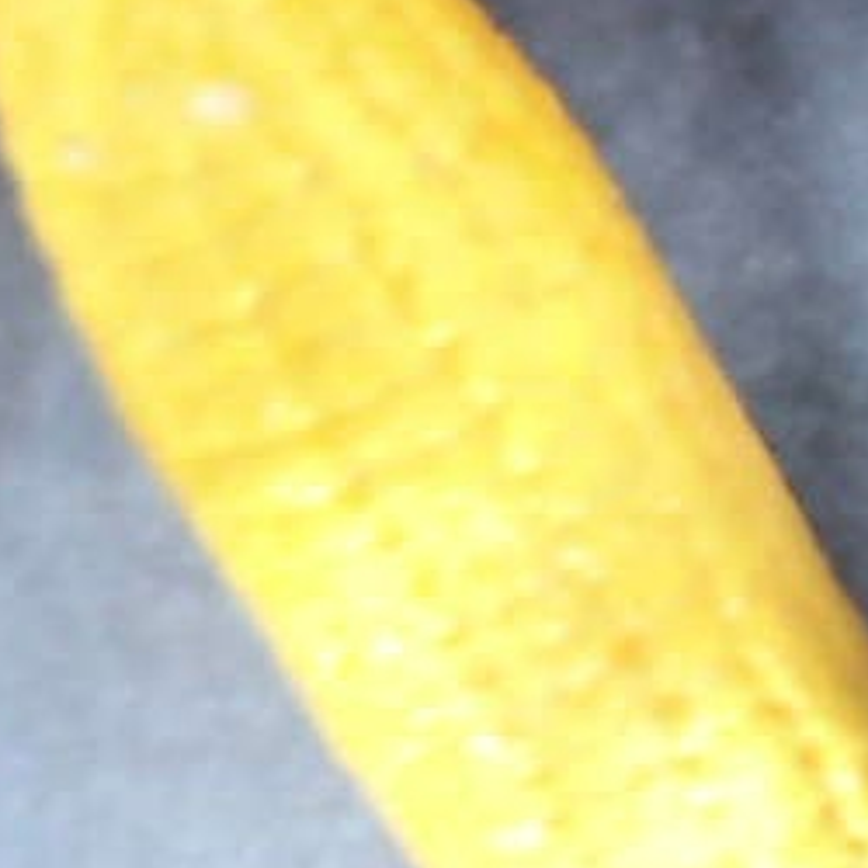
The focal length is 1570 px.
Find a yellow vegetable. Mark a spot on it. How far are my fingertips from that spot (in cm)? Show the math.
Where the fingertips would meet: pixel (483, 529), depth ≈ 13.3 cm
Yellow vegetable: pixel (401, 348), depth ≈ 10.3 cm
Forward = object depth − fingertip depth = 10.3 − 13.3 = -3.0 cm
Right of the fingertips ≈ -0.5 cm
Down from the fingertips ≈ -1.8 cm
Distance = √(forward² + right² + down²) = √((-3.0)² + (-0.5)² + (-1.8)²) = 3.5 cm
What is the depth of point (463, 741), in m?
0.110
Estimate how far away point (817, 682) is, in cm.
11.6
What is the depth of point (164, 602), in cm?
14.6
